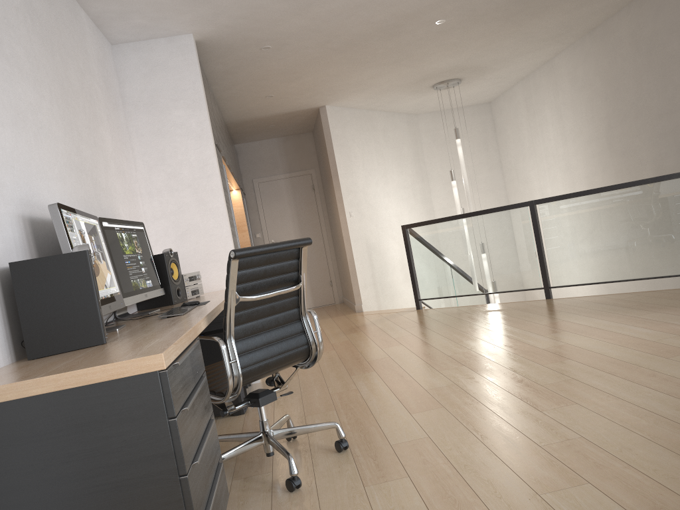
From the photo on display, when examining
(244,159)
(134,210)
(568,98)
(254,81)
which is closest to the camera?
(134,210)

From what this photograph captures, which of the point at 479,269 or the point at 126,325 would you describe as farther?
the point at 479,269

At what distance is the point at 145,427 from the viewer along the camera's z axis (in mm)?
1500

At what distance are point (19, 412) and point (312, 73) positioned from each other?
5137 millimetres

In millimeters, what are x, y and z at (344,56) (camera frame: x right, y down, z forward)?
(42, -1919, 5681)

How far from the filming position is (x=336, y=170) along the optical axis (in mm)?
7587

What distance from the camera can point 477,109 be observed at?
30.9 feet

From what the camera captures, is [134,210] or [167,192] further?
[167,192]

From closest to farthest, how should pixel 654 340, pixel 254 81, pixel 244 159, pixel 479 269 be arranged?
pixel 654 340 → pixel 254 81 → pixel 479 269 → pixel 244 159

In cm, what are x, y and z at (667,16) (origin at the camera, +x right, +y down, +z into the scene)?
(291, -212, 523)

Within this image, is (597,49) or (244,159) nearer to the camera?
(597,49)

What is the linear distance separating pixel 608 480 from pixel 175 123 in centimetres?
371

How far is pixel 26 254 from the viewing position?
2.23 meters

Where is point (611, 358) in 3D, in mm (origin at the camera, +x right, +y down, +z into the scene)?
(1561, 597, 3381)

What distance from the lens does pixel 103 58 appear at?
4067mm

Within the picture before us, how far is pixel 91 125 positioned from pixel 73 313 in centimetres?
184

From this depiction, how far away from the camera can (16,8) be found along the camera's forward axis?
259 centimetres

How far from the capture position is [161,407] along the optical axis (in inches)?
59.2

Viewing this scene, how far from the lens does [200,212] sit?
4467 mm

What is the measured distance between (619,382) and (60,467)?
257cm

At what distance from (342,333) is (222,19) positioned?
3256 mm

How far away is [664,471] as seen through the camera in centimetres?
196

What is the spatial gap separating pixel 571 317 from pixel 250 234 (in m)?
4.81
